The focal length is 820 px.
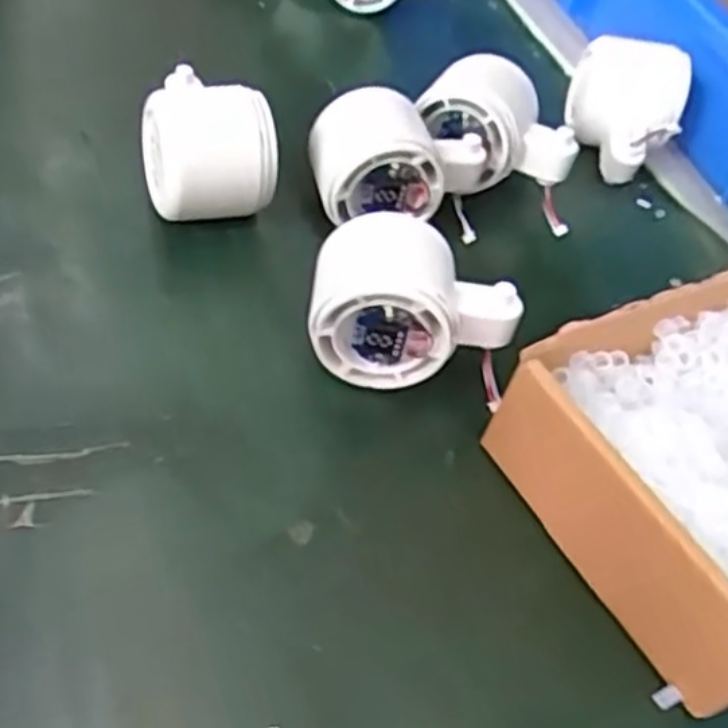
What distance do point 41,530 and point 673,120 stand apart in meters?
0.39

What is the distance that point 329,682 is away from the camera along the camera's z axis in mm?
268

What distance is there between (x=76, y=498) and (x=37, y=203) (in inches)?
6.65

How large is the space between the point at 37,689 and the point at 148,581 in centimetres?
5.0

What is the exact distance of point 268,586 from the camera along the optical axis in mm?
286

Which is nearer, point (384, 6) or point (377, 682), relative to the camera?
point (377, 682)

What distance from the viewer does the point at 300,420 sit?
34.5cm

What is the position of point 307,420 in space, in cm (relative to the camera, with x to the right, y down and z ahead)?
(-2.4, 2.4, 34.7)

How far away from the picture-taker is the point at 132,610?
26.5 cm

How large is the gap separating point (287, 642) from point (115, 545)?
6.9 centimetres

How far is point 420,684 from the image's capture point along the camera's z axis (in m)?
0.27

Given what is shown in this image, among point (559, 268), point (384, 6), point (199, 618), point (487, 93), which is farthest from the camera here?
point (384, 6)

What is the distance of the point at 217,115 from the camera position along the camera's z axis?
0.38 metres

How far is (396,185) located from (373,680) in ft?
0.76

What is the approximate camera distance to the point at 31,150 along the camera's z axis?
0.41m

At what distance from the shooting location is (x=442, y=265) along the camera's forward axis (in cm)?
34.8

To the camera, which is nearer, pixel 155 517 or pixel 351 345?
pixel 155 517

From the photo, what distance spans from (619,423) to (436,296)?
3.30 inches

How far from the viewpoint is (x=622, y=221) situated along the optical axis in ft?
1.65

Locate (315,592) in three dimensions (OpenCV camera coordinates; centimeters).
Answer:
(-1.7, 8.1, 28.8)

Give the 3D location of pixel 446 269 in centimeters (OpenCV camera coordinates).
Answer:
(3.3, -3.8, 35.1)

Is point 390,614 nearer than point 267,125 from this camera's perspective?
Yes

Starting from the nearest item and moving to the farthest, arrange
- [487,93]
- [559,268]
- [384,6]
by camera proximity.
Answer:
[487,93]
[559,268]
[384,6]
